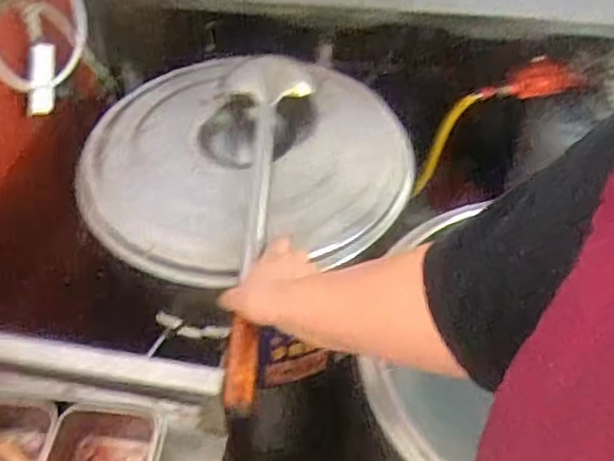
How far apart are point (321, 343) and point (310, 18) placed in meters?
0.827

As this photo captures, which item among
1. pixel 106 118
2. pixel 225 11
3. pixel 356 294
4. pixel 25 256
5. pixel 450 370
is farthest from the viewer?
pixel 225 11

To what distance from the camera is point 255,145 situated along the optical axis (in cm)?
92.1

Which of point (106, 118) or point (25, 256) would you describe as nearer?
point (106, 118)

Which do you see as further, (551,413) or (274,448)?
(274,448)

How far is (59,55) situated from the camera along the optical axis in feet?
3.426

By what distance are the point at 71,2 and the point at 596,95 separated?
97.2 centimetres

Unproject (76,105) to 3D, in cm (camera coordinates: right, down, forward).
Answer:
(-36.4, -19.8, 109.8)

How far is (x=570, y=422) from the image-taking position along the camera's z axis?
252mm

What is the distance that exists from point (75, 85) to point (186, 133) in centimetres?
28.5

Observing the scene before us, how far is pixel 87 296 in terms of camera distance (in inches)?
43.65

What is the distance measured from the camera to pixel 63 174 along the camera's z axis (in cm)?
110.1

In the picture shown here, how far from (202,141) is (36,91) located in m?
0.270

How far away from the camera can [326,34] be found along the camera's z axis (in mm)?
1350

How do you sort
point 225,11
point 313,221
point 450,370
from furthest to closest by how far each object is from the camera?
1. point 225,11
2. point 313,221
3. point 450,370

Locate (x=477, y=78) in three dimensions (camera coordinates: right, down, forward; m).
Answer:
(0.353, -0.315, 1.491)

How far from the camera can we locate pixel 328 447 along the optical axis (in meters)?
1.307

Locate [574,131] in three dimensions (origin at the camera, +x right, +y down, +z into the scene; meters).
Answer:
(0.516, -0.191, 1.399)

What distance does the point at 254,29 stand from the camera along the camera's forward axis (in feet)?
4.201

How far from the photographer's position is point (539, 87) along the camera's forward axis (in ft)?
4.636

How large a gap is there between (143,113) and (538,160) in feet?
2.864

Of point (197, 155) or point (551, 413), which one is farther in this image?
point (197, 155)

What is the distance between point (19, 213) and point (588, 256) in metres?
0.950
